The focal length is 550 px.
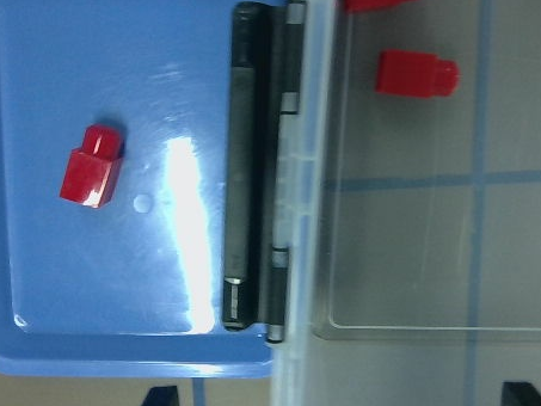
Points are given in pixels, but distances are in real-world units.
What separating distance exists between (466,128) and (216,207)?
0.687 feet

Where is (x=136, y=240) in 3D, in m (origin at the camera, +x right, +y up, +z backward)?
(-0.108, -0.030, -0.453)

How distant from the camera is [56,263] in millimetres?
457

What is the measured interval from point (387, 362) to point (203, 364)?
0.158m

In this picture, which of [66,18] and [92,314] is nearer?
[66,18]

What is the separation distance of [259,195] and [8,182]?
0.247 m

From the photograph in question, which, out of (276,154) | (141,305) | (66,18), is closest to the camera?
(276,154)

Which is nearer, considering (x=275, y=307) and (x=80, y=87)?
(x=275, y=307)

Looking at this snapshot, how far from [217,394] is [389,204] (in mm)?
221

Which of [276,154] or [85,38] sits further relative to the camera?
[85,38]

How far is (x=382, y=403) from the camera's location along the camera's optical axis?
0.487m

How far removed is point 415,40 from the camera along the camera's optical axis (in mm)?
420

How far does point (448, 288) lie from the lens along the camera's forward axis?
18.31 inches

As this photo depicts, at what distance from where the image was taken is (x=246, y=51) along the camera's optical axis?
10.88 inches

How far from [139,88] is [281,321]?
0.227m

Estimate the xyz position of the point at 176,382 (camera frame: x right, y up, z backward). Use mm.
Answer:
(-81, -155, -482)

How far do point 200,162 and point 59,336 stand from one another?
187 millimetres

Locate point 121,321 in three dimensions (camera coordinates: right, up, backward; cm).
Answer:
(-12.4, -9.9, -46.8)

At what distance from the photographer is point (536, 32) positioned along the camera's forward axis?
0.420m

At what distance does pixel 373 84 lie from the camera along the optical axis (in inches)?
16.82

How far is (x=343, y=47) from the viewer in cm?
42.0

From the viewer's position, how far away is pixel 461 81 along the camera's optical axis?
42.8cm

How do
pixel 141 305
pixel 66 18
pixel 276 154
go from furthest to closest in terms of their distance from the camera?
pixel 141 305 → pixel 66 18 → pixel 276 154
